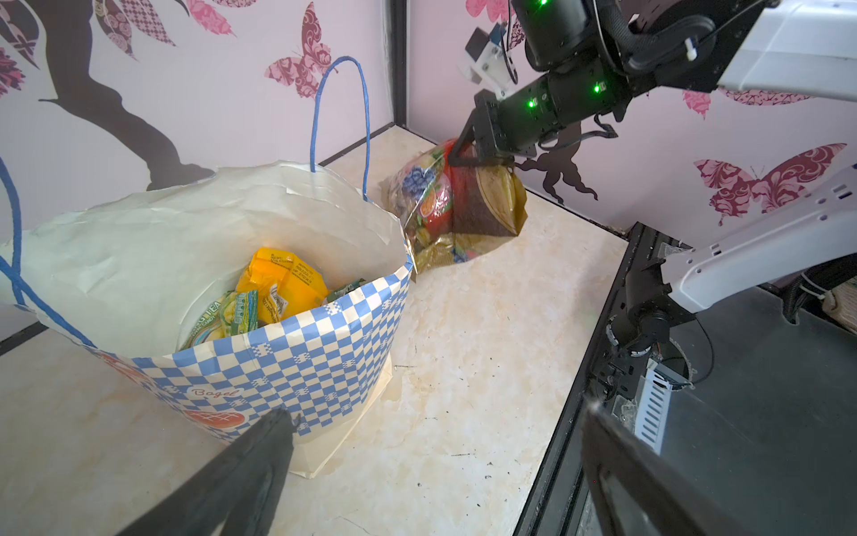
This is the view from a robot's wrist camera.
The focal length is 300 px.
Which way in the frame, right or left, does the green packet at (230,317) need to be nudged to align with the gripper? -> right
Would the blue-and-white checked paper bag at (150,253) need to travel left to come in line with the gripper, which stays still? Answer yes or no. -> no
